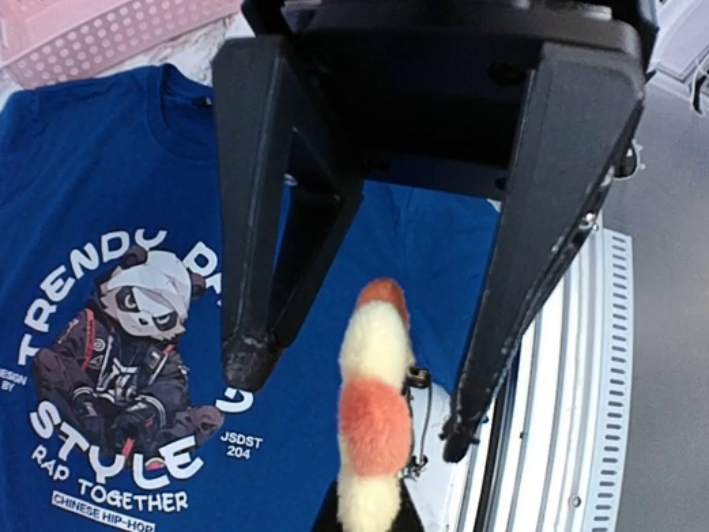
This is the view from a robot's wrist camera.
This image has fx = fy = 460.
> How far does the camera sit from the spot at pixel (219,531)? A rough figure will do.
12 in
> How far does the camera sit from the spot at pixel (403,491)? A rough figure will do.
3 in
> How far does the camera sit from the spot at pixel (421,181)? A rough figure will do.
6 in
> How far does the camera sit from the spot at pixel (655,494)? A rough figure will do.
14 in
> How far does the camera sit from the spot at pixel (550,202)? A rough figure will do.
3 in
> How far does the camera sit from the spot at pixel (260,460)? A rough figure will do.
13 in
